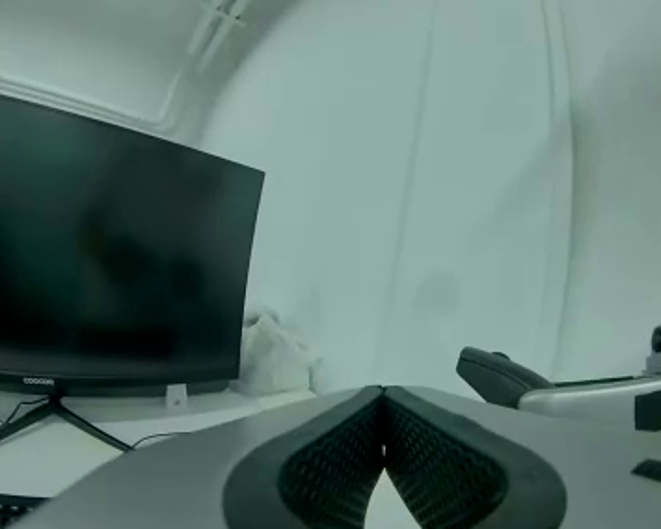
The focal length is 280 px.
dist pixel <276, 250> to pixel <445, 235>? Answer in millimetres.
619 mm
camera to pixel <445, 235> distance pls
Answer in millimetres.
459 mm
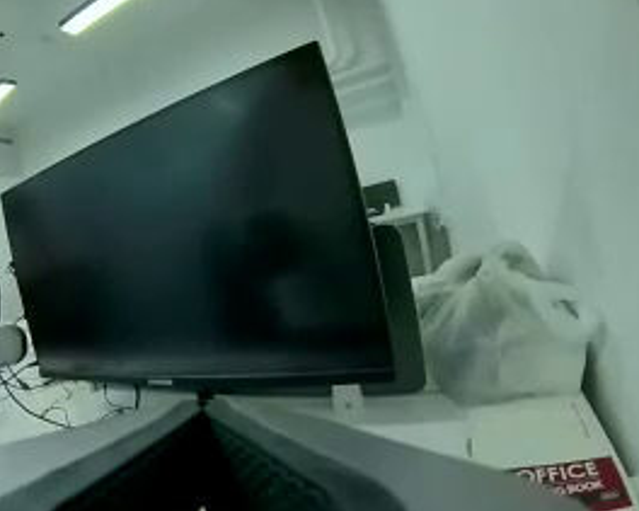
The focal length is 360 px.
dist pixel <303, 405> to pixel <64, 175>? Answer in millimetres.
494 mm
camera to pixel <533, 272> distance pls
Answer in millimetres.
526 mm
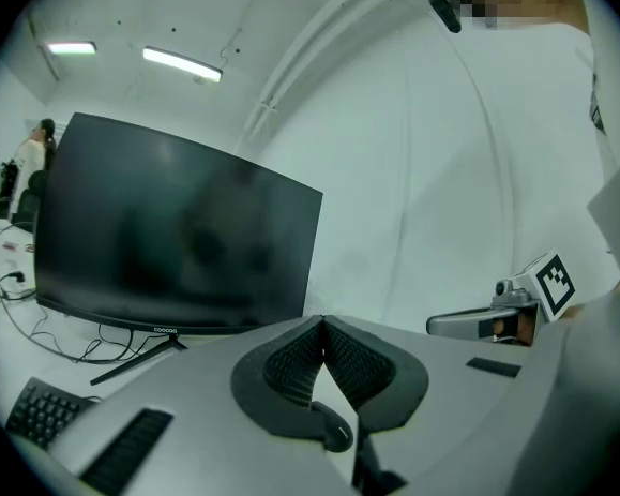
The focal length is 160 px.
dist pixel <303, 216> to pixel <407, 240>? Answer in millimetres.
325 mm
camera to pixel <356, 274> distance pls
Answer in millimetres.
584 mm
